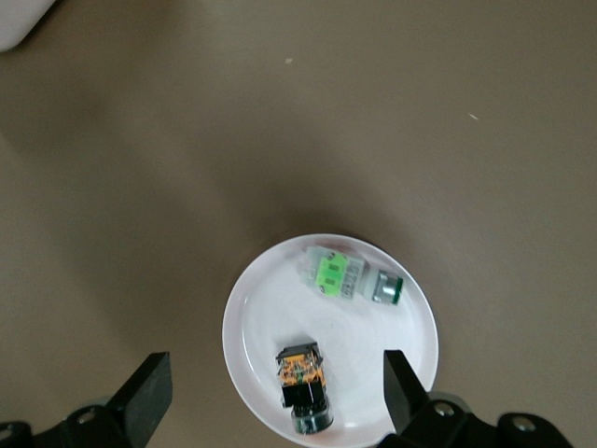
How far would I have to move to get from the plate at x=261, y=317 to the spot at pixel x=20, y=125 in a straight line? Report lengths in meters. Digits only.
0.333
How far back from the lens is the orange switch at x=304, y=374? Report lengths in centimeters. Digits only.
30.1
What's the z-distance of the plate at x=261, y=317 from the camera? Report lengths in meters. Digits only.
0.332
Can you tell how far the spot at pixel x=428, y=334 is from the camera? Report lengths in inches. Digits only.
11.6
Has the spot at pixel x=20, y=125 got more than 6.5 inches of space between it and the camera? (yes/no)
Yes.
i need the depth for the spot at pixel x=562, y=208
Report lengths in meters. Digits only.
0.283
